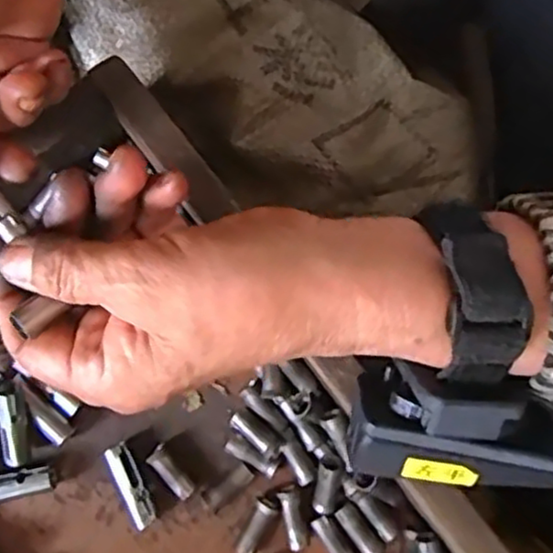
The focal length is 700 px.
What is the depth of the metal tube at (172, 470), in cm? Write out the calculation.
Edge pixels: (152, 452), (191, 496)
Real size ≈ 2.7 cm
Size in the image = √((191 - 152)² + (496 - 452)²) = 59 px
Depth = focal length · real size / size in the image = 700 · 2.7 / 59 = 32.0 cm
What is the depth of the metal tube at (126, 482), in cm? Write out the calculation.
Edge pixels: (112, 447), (148, 527)
Real size ≈ 3.9 cm
Size in the image = √((148 - 112)² + (527 - 447)²) = 88 px
Depth = focal length · real size / size in the image = 700 · 3.9 / 88 = 31.0 cm
